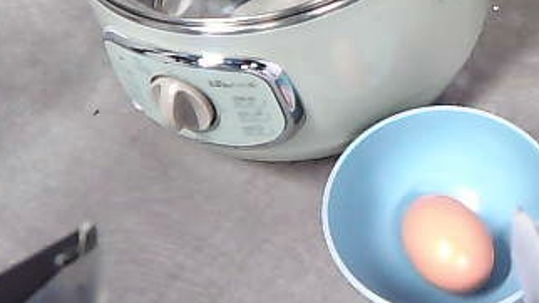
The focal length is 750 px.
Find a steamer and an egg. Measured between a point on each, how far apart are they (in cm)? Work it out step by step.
Steamer: pixel (352, 59), depth ≈ 38.8 cm
Egg: pixel (447, 243), depth ≈ 37.9 cm
Gap across the image ≈ 10.5 cm
Depth gap = 38.8 - 37.9 = 0.9 cm
Distance = √(gap across the image² + depth gap²) = √(10.5² + 0.9²) = 10.5 cm
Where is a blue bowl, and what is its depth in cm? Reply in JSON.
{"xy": [369, 186], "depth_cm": 41.3}
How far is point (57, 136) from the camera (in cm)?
52.4
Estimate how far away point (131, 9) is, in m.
0.394
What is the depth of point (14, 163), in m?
0.516
